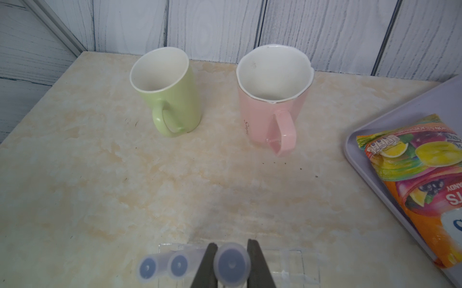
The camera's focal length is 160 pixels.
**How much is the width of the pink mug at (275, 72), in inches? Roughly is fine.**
3 in

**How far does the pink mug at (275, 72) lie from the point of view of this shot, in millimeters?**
208 mm

